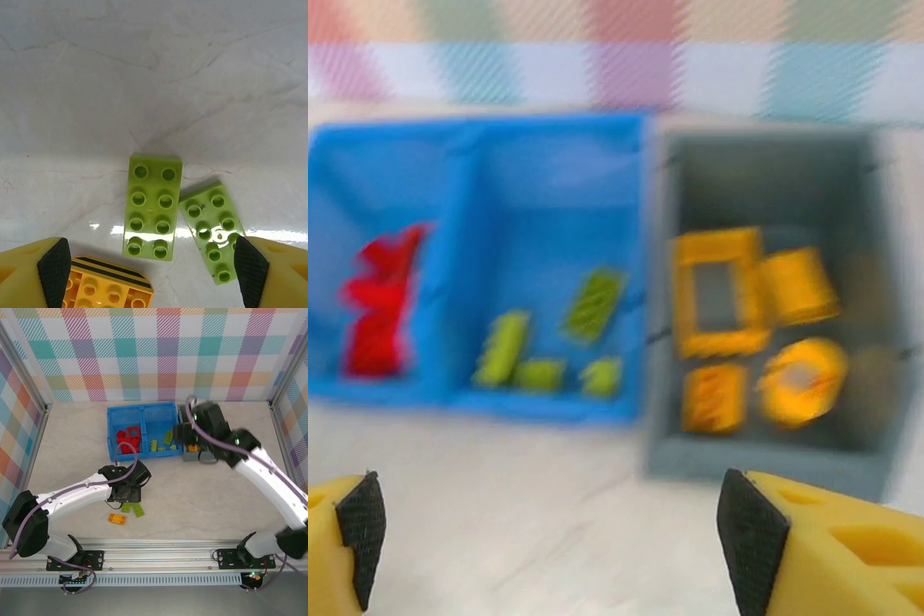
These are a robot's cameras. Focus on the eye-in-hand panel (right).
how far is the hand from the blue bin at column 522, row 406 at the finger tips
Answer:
roughly 27.9 cm
